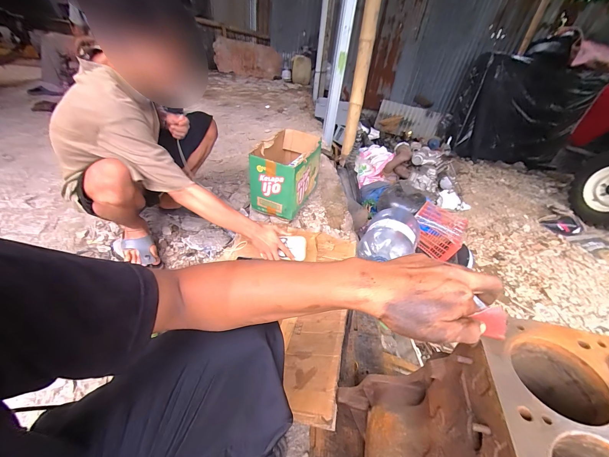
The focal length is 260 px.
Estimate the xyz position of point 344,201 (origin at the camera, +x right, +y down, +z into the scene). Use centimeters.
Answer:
(22.1, -14.7, 144.2)

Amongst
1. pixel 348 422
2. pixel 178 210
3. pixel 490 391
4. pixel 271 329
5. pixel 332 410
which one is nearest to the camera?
pixel 490 391

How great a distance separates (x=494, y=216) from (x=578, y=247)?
0.596 meters

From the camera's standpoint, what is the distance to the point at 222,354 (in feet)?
1.108

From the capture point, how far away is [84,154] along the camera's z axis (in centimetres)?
71.5

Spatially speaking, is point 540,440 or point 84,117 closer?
point 540,440

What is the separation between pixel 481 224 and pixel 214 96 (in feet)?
8.633

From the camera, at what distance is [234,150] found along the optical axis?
170.3 centimetres

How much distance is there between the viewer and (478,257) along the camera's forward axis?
1.998 m

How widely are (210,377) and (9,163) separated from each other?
1.501 m

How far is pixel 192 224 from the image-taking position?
110.1 cm

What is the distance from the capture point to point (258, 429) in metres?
0.328

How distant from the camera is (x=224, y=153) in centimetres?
171.6

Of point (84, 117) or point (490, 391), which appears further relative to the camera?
point (84, 117)

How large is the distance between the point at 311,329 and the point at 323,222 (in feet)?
2.077

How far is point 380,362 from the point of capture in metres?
0.730

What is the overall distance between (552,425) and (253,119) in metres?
2.342

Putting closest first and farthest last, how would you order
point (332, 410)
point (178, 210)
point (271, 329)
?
point (271, 329) < point (332, 410) < point (178, 210)

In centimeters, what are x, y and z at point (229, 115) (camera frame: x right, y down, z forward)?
(-60.2, -91.2, 212.0)

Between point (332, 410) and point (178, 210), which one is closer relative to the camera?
point (332, 410)

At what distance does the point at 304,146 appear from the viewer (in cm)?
133.2

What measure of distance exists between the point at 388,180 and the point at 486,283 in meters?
1.864

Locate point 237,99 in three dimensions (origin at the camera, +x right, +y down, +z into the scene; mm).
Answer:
(-657, -1254, 2561)
